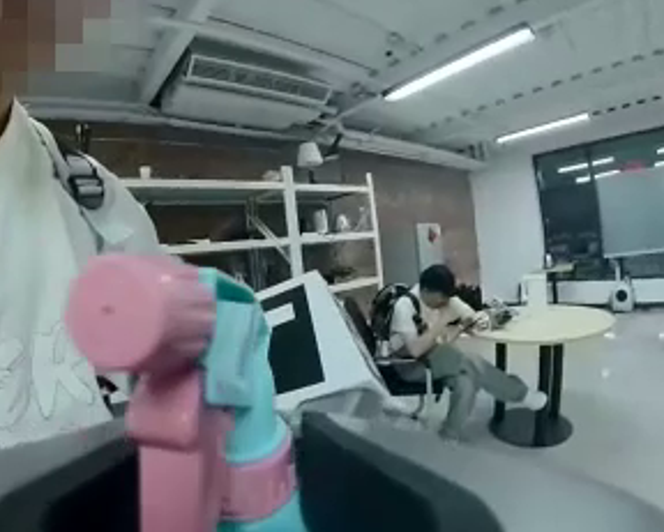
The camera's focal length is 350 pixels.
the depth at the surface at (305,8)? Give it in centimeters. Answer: 217.2 cm from the camera.
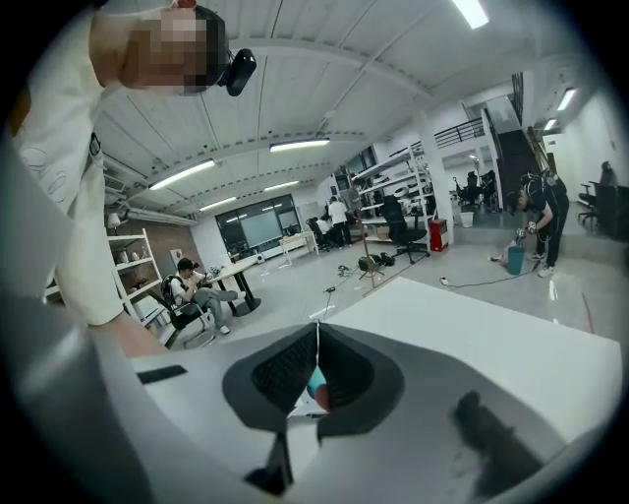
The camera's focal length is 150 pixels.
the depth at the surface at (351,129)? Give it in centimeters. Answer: 308.1 cm from the camera.
